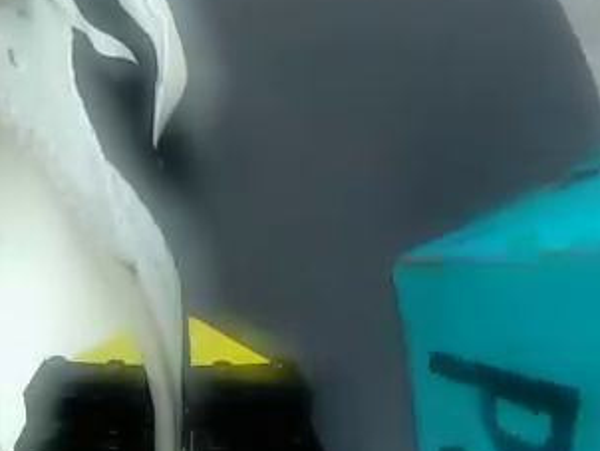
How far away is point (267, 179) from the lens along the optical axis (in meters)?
0.225

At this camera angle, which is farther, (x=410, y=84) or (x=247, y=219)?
(x=410, y=84)

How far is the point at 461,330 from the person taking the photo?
188mm

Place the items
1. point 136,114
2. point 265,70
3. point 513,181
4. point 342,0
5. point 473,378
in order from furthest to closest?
point 513,181
point 342,0
point 265,70
point 136,114
point 473,378

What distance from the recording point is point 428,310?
0.703 ft

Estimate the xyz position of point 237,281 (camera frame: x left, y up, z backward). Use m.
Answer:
(0.032, -0.029, -0.216)

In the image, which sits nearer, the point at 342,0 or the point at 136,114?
the point at 136,114

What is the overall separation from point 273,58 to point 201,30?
1.78 inches

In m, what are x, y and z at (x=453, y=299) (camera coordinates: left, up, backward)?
(-0.076, -0.036, -0.191)

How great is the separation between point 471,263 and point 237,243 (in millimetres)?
118

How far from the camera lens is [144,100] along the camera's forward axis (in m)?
0.207

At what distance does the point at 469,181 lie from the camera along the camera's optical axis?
0.267 m

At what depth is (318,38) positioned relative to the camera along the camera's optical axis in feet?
0.791

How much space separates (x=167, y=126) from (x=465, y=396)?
21.2 cm

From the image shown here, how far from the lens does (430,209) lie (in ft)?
0.836

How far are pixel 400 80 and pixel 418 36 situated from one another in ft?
0.137

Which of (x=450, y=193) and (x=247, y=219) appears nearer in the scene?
(x=247, y=219)

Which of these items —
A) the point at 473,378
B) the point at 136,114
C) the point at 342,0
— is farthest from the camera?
the point at 342,0

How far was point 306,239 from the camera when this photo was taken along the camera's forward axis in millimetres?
229

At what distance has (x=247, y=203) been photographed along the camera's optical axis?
220 millimetres

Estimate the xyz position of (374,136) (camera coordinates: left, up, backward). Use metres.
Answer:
(-0.046, 0.051, -0.247)

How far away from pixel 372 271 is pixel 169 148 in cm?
13.3

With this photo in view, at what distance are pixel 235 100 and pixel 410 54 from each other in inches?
5.02
